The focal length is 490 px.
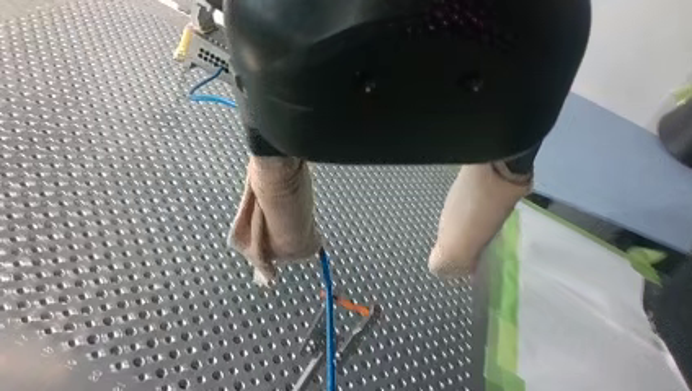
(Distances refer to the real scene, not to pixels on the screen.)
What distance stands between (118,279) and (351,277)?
0.243 metres

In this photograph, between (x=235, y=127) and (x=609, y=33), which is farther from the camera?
(x=609, y=33)

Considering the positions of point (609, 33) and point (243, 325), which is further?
point (609, 33)

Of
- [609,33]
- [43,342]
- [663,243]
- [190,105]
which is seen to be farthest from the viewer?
[609,33]

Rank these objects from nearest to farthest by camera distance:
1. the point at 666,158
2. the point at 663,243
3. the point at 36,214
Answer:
the point at 36,214
the point at 663,243
the point at 666,158

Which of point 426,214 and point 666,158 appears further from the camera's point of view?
point 666,158

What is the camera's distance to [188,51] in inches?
13.37

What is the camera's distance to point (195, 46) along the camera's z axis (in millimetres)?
337

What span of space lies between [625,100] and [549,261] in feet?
3.001

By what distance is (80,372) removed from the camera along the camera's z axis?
371 millimetres

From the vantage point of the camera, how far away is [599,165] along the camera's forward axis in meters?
1.046

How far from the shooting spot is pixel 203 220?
1.771 ft

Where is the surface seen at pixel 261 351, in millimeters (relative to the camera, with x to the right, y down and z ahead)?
(-81, 127, 449)

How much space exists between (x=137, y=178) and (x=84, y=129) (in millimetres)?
95

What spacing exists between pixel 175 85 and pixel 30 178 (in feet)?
0.934

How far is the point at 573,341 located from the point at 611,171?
52.7 cm

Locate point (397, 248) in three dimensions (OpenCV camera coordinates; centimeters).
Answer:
(6.0, 4.9, 64.5)

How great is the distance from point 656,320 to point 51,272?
0.872 meters

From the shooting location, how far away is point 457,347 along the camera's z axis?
1.817 ft

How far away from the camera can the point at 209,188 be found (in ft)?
1.916

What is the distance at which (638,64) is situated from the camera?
4.579ft

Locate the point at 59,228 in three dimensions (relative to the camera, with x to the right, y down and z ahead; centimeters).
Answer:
(-26.8, 1.7, 45.7)

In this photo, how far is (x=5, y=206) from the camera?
1.481 feet
